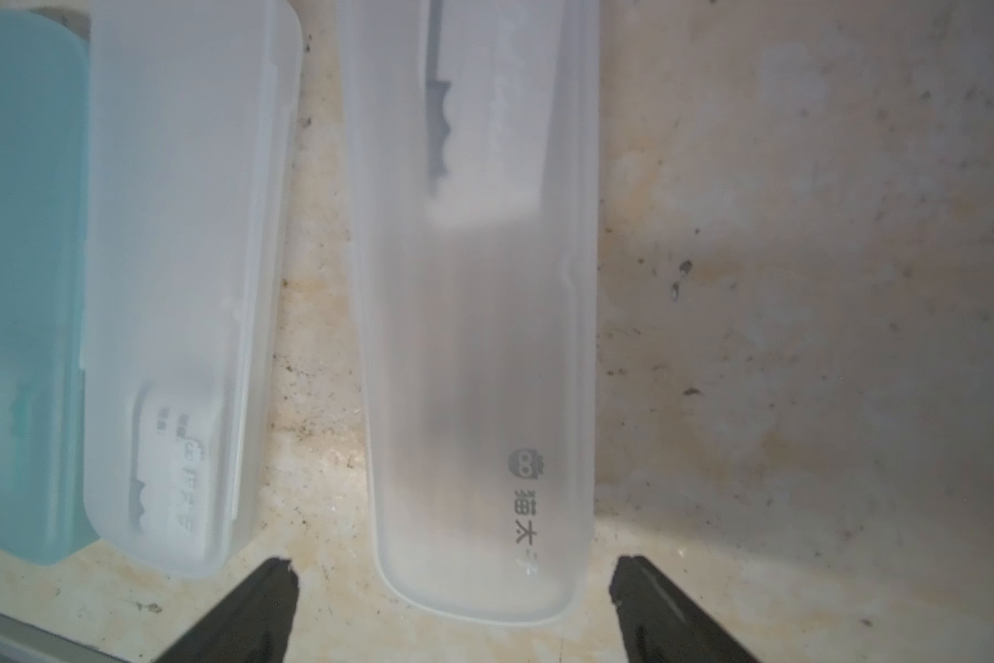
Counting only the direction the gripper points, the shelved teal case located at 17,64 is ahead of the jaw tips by 102 mm.
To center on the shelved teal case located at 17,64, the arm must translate left.
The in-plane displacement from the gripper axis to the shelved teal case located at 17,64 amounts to 161 mm to the left and 113 mm up.
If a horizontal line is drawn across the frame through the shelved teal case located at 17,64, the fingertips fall below it.
